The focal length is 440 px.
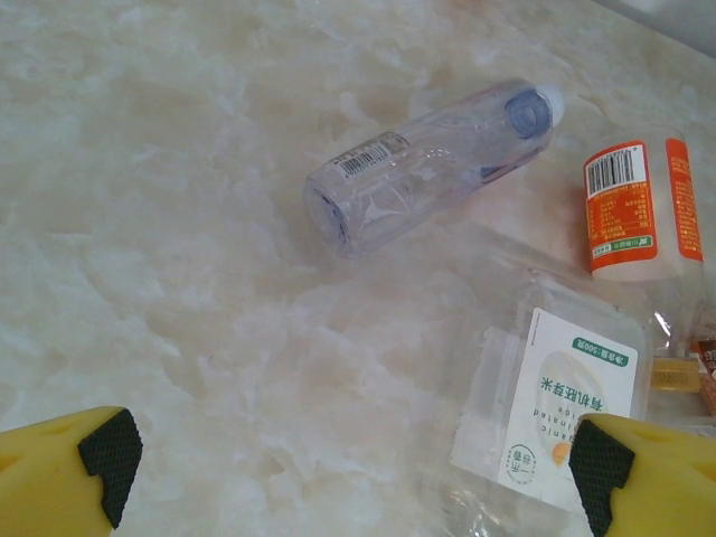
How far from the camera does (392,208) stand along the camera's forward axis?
9.01 inches

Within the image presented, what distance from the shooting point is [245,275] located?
0.251 m

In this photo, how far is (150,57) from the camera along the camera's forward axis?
0.926 ft

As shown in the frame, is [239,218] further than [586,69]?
No

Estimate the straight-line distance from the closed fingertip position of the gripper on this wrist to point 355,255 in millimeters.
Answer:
152

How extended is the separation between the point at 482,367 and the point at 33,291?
251mm

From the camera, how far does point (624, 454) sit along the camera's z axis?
7.8 centimetres

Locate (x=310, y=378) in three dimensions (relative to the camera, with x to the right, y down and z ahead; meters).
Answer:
(-0.022, 0.058, 0.241)

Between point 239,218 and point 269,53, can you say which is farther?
point 269,53

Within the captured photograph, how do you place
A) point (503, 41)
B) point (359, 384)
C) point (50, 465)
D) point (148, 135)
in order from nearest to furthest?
point (50, 465) → point (359, 384) → point (148, 135) → point (503, 41)

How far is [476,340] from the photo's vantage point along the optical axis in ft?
0.877

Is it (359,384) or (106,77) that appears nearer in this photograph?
(359,384)

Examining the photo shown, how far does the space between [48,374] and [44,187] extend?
4.10 inches

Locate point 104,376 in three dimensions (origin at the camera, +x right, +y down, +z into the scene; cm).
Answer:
(-12.4, 5.3, 22.1)

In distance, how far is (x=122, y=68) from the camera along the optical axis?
27.6 centimetres

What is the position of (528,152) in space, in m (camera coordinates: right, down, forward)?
(0.114, -0.076, 0.280)

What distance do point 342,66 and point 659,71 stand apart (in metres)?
0.284

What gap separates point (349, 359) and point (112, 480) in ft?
0.557

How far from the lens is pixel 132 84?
27.4 cm

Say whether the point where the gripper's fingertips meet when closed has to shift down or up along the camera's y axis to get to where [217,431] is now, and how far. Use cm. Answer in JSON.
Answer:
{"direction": "down", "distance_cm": 4.7}

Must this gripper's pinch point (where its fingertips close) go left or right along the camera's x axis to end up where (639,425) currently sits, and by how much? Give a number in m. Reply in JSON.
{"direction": "right", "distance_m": 0.055}

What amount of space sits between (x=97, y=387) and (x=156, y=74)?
0.194 m

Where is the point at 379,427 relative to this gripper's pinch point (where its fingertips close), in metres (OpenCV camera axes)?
(0.015, 0.051, 0.146)

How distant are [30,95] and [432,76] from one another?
262mm

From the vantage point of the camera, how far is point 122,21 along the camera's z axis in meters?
0.286

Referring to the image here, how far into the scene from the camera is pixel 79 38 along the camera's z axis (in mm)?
276

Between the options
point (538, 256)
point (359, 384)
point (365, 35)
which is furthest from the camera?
point (365, 35)
